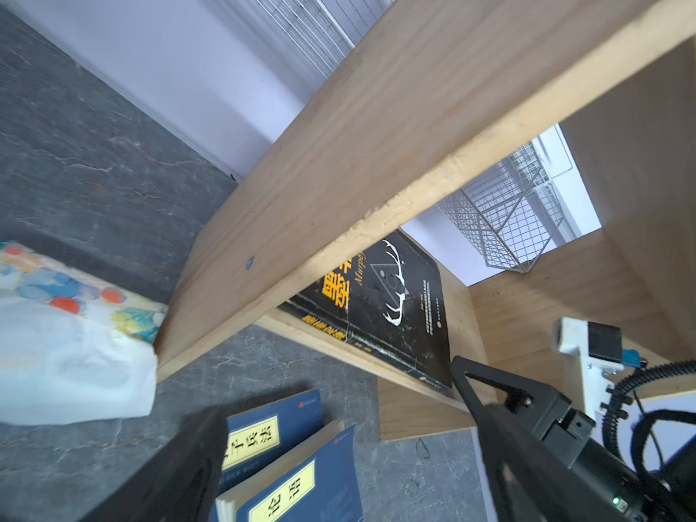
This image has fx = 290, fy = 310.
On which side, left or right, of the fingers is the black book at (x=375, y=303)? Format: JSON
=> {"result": "right"}
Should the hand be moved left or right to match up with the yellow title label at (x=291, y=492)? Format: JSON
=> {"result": "left"}
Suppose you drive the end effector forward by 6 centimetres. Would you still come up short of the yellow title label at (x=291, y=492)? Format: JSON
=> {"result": true}
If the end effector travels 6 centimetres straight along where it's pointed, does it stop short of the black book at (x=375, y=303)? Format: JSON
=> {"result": true}
